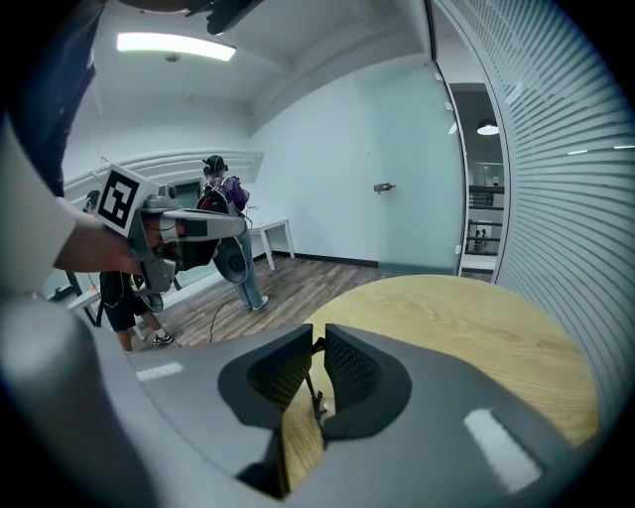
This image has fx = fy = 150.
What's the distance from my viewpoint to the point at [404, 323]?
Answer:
0.24 meters.
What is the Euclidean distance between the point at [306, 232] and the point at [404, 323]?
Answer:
2.19 meters.
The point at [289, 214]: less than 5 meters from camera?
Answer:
Yes.
